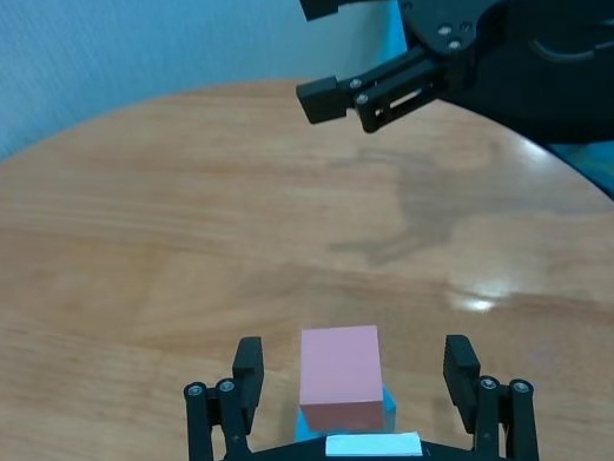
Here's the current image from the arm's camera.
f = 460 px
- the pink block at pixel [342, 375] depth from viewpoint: 16.5 cm
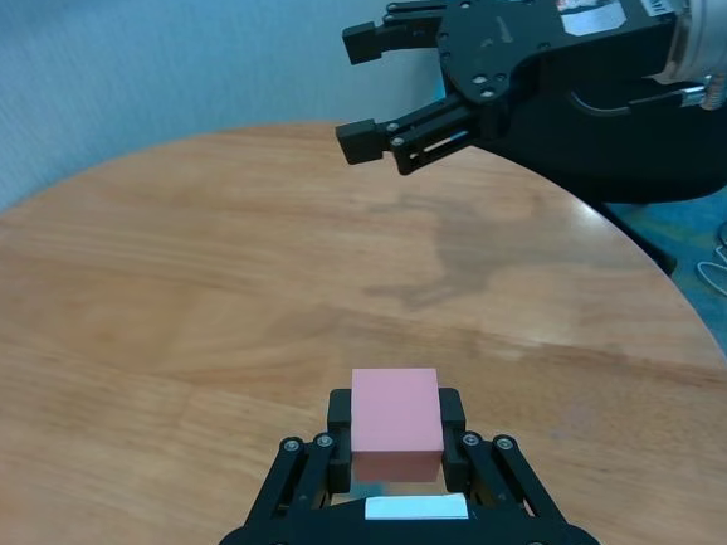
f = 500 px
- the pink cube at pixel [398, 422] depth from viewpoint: 15.9 cm
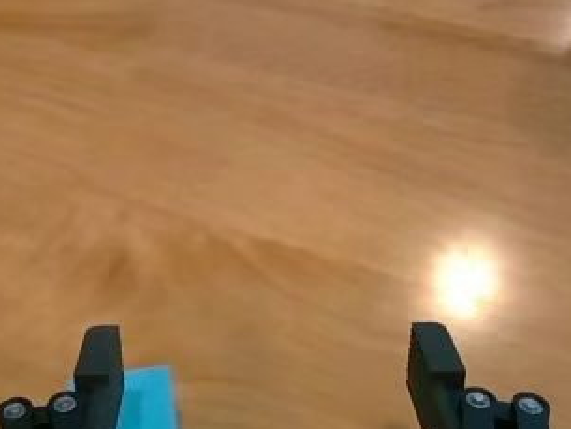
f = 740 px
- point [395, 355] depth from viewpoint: 25.7 cm
